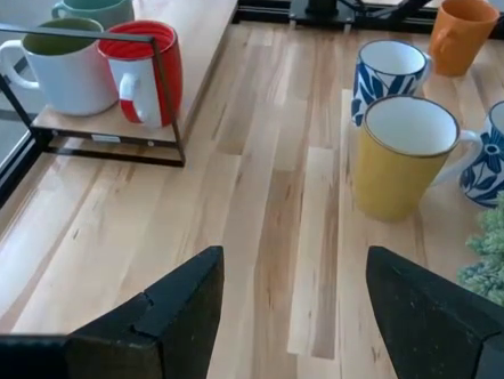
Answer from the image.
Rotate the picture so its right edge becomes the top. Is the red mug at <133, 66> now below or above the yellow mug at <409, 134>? Below
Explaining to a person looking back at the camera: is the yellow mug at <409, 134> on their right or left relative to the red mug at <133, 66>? Left
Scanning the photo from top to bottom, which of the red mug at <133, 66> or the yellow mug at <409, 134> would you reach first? The red mug
